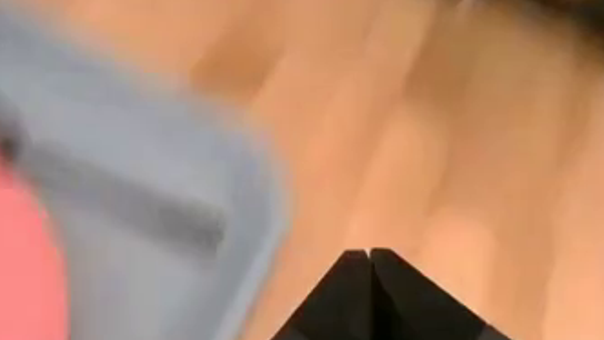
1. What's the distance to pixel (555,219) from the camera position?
Somewhere near 0.45m.
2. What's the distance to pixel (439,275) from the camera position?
Somewhere near 0.38m.
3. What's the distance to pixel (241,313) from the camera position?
Somewhere near 0.30m.
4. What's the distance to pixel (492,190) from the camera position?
Somewhere near 0.45m.
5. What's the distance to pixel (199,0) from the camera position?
Somewhere near 0.46m.
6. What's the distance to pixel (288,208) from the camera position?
Somewhere near 0.38m.
